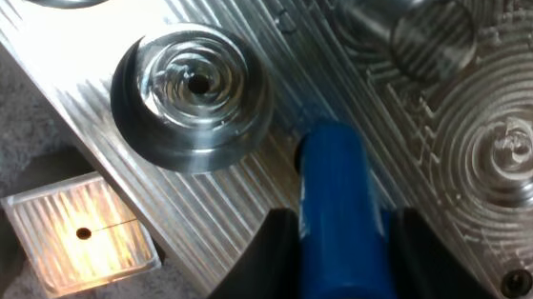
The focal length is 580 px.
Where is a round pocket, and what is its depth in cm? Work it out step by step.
Pixel: (191, 97)
Edges: (111, 98), (271, 98)
Size in pixels = 271 - 111 = 160 px
Physical size ≈ 4.1 cm
Depth = focal length * physical size / size in pixels = 580 * 4.1 / 160 = 14.9 cm
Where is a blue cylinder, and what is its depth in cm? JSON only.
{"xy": [336, 213], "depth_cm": 10.6}
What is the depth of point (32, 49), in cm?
14.3
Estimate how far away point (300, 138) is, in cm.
15.7
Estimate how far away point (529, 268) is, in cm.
17.7
